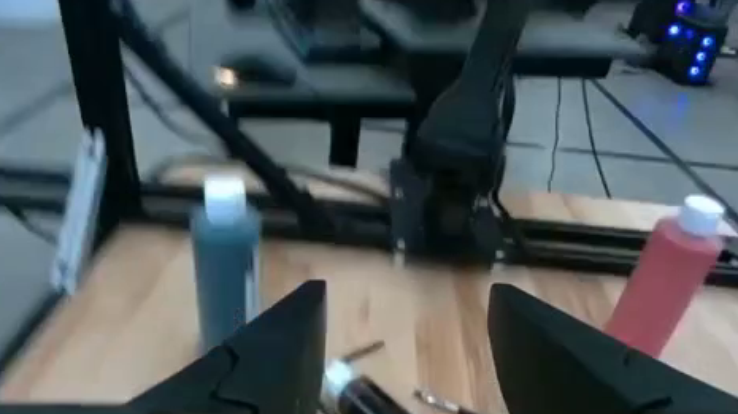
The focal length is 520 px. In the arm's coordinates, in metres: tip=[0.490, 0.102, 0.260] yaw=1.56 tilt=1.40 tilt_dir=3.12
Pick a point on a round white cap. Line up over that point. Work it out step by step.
Round white cap: pixel (224, 186)
Spot straight below the gripper: below the image
Offset right in the image ~ -0.096 m
Offset up in the image ~ 0.227 m
Image right, in the arm's axes = (cos(yaw), sin(yaw)) = (cos(1.56), sin(1.56)) = (0.011, 1.000)
Image up, in the arm's axes = (-sin(yaw), cos(yaw)) = (-1.000, 0.011)
Move = offset right * image right + offset up * image up = -0.096 * (0.011, 1.000) + 0.227 * (-1.000, 0.011) = (-0.228, -0.094) m
Target = tip + move = (0.490, 0.102) + (-0.228, -0.094) = (0.262, 0.008) m
Length of the move = sqrt((-0.228)**2 + (-0.094)**2) = 0.247 m
Lined up before moving (within 0.02 m)? 0.247 >= 0.02, so no
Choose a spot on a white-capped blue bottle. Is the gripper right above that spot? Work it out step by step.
White-capped blue bottle: pixel (224, 221)
Spot straight below the gripper: below the image
Offset right in the image ~ -0.093 m
Offset up in the image ~ 0.212 m
Image right, in the arm's axes = (cos(yaw), sin(yaw)) = (cos(1.56), sin(1.56)) = (0.011, 1.000)
Image up, in the arm's axes = (-sin(yaw), cos(yaw)) = (-1.000, 0.011)
Move = offset right * image right + offset up * image up = -0.093 * (0.011, 1.000) + 0.212 * (-1.000, 0.011) = (-0.213, -0.091) m
Target = tip + move = (0.490, 0.102) + (-0.213, -0.091) = (0.277, 0.011) m
Length of the move = sqrt((-0.213)**2 + (-0.091)**2) = 0.232 m
Lined up (within 0.02 m)? 0.232 >= 0.02, so no
